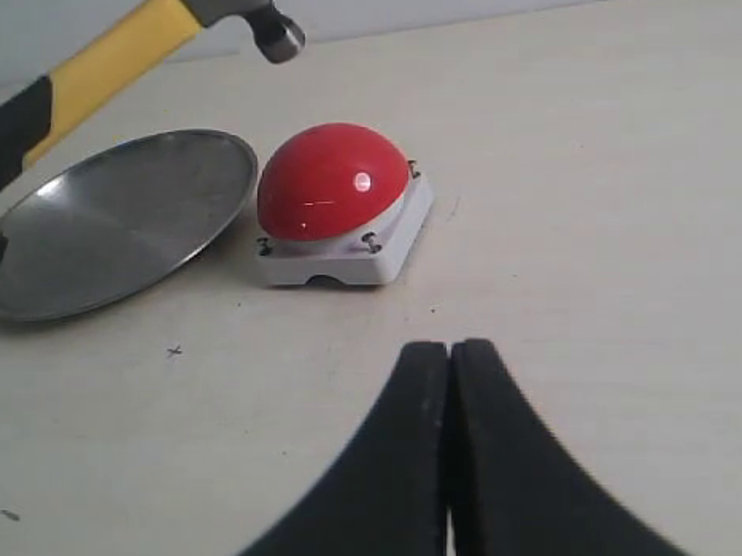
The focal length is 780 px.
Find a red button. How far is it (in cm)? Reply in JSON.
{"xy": [336, 175], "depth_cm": 43.7}
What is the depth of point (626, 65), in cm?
58.5
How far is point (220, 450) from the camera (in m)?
0.38
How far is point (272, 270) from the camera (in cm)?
45.9
